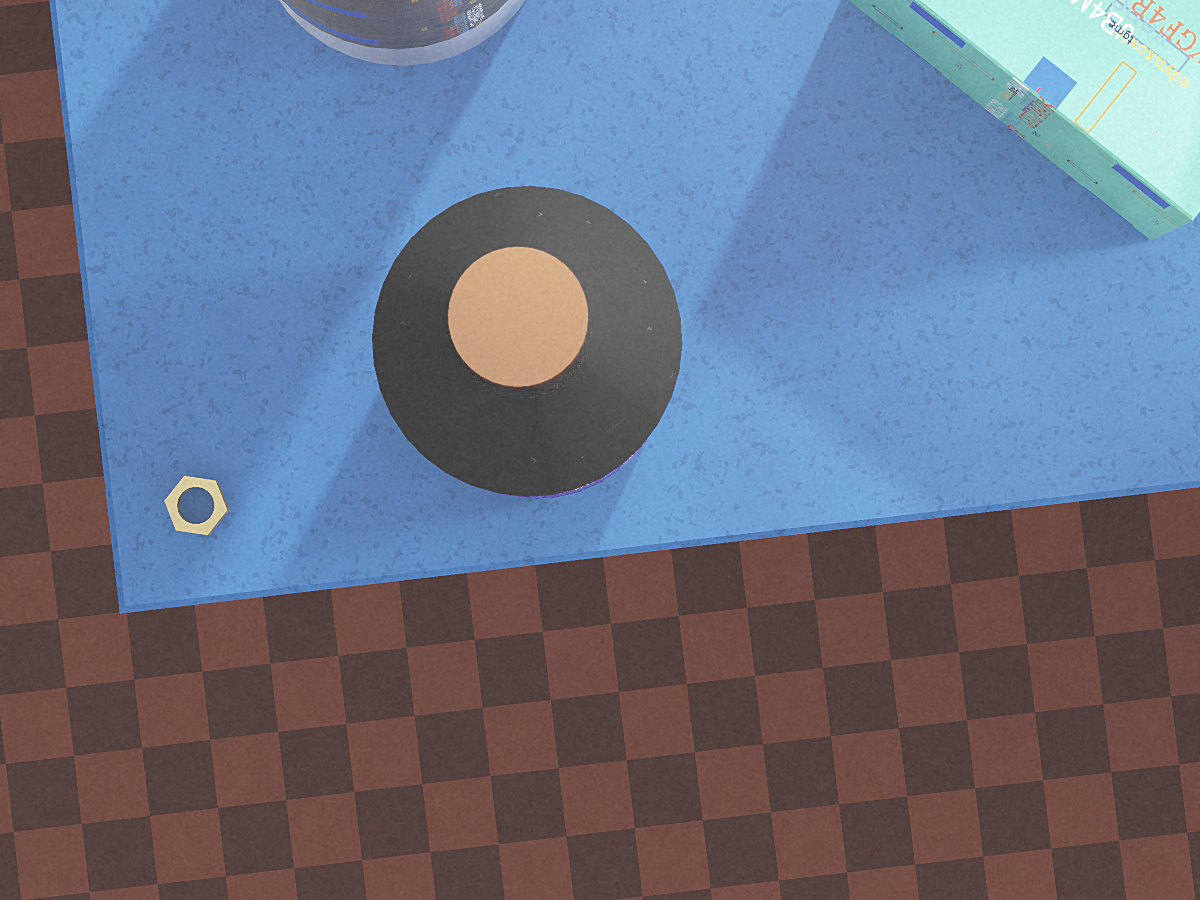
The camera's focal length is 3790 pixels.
- What's the distance from my viewpoint to the bottle at (527, 341) (centimetres)? No need to be exact. Spell it out.
- Eighty-one centimetres.
- So how far away from us is the nut at (176, 509) in this picture (centimetres)? No need to be exact. Spell it out.
- One hundred ten centimetres.
- Camera distance of the spot at pixel (1107, 162) (centimetres)? No need to be exact. Spell it out.
- One hundred five centimetres.
- Of the spot at pixel (925, 480) and the spot at pixel (255, 656), which one is farther from the camera?
- The spot at pixel (255, 656).
